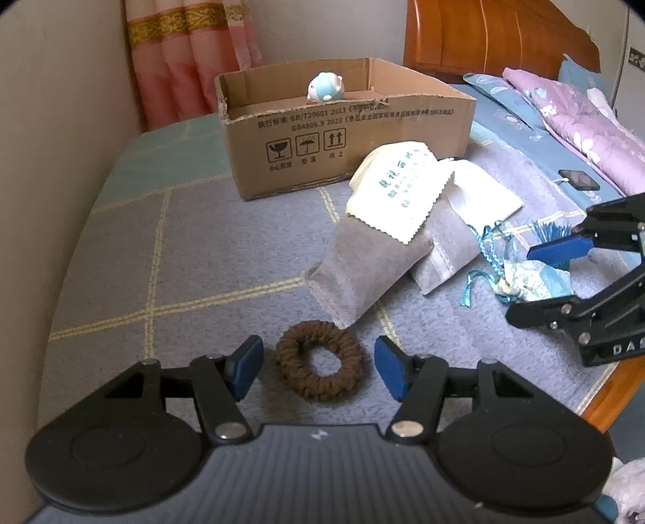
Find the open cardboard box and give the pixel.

347,133

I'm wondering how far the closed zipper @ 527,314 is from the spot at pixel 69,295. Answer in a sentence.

I can't answer that: there isn't a closed zipper in the photo.

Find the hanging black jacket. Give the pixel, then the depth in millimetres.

The camera can't see the hanging black jacket from here.

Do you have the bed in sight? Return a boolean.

true

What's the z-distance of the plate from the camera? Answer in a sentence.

I can't spot any plate.

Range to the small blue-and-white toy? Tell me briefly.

Looks like 346 mm.

